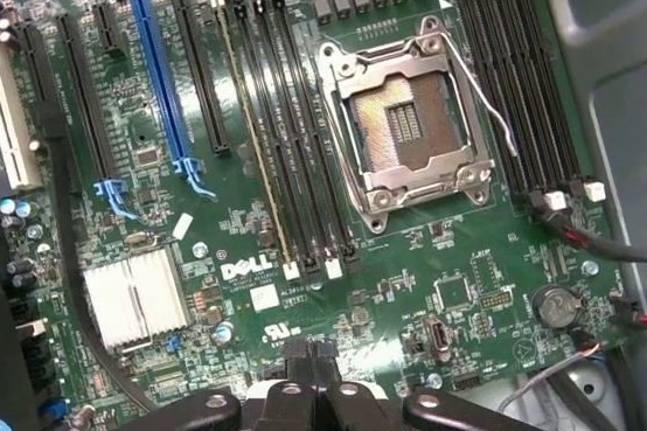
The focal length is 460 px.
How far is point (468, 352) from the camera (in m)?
0.241
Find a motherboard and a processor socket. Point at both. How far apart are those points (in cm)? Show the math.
Motherboard: at (319, 127), depth ~ 23.7 cm
Processor socket: at (405, 125), depth ~ 23.9 cm
Offset across the image ~ 4.5 cm
Depth offset = 23.9 - 23.7 = 0.2 cm
Straight-line distance = sqrt(offset across the image**2 + depth offset**2) = sqrt(4.5**2 + 0.2**2) = 4.5 cm
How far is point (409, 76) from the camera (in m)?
0.236
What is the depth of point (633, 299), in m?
0.235
